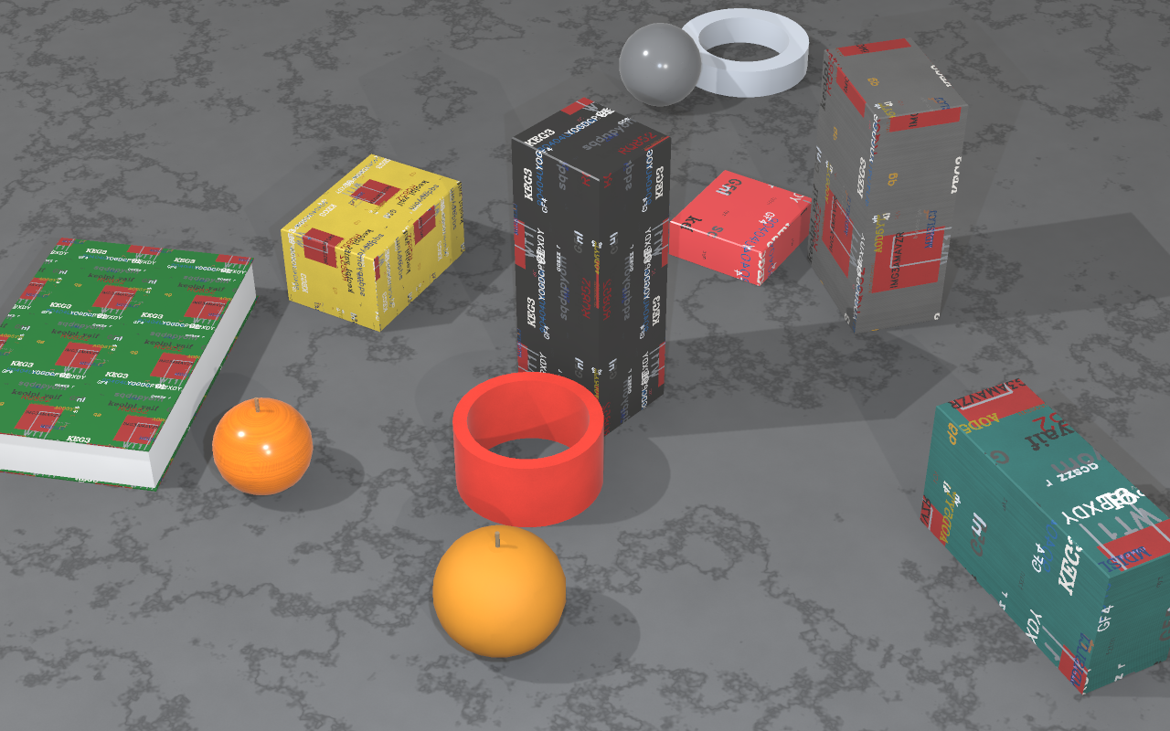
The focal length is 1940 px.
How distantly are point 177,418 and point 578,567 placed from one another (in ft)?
0.93

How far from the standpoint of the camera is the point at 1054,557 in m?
1.07

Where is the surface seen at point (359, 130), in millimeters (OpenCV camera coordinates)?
(-181, -189, 1560)

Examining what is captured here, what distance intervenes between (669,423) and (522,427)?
9.7cm

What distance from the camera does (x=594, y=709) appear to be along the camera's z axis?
42.45 inches

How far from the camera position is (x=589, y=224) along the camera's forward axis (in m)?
1.16

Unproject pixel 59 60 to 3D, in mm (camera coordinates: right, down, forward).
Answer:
(-446, -259, 1649)

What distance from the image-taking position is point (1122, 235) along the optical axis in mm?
1441

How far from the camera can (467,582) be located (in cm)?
107.0

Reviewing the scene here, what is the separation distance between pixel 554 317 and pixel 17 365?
354mm

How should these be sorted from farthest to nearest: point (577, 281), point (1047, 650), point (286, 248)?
1. point (286, 248)
2. point (577, 281)
3. point (1047, 650)

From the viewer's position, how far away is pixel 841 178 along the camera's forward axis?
51.94 inches

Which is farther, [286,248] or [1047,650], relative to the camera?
[286,248]

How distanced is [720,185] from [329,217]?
294 millimetres

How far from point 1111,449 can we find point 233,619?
564mm

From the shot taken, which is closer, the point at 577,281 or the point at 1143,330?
the point at 577,281

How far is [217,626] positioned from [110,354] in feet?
0.78

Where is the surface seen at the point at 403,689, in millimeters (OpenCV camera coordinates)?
(-102, 182, 1090)

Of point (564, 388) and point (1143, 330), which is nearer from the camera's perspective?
point (564, 388)

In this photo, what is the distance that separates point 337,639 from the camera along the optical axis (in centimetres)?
112.1

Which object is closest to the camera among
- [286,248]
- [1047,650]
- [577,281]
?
[1047,650]

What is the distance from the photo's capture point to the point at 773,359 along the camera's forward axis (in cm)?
132.5

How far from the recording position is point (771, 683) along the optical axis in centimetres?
109.3
